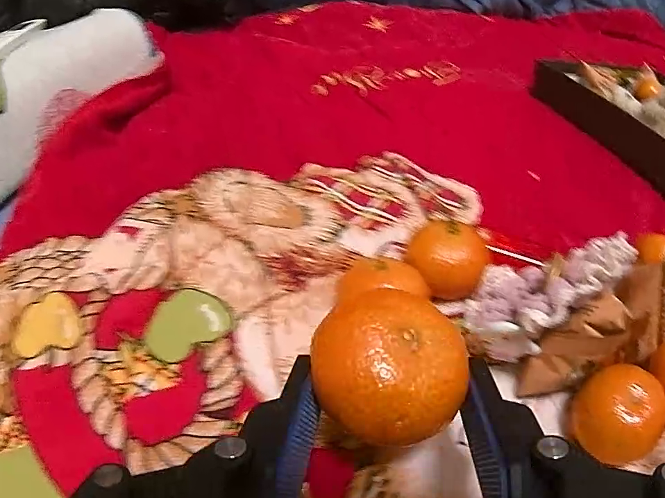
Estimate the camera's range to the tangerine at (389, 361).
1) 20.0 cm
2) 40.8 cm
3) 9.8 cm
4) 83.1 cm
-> 3
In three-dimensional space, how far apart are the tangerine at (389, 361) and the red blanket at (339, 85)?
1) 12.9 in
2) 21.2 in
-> 1
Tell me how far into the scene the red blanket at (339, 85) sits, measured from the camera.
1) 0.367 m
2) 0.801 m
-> 1
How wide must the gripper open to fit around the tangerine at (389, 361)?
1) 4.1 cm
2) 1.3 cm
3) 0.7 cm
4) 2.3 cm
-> 1
